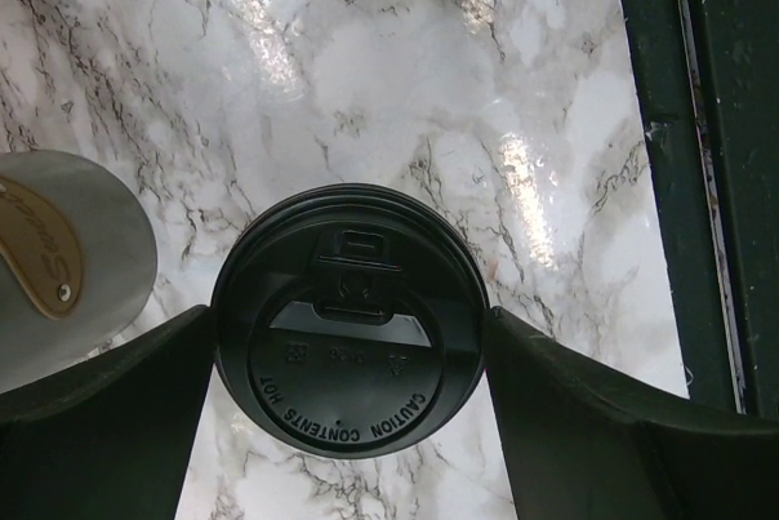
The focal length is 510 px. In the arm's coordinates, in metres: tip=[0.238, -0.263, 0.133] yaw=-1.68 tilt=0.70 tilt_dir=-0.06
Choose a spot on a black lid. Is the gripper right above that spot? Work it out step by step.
Black lid: at (350, 303)
Where the gripper would land: (348, 318)
Offset right in the image ≈ 0.000 m
Offset up in the image ≈ 0.005 m
Image right, in the arm's axes = (cos(yaw), sin(yaw)) = (cos(-1.68), sin(-1.68)) = (-0.109, -0.994)
Image up, in the arm's axes = (-sin(yaw), cos(yaw)) = (0.994, -0.109)
Move = offset right * image right + offset up * image up = 0.000 * (-0.109, -0.994) + 0.005 * (0.994, -0.109) = (0.005, -0.001) m
Target = tip + move = (0.238, -0.263) + (0.005, -0.001) = (0.243, -0.264) m
Length of the move = sqrt(0.005^2 + (-0.001)^2) = 0.005 m
Lined up (within 0.02 m)? 0.005 < 0.02, so yes
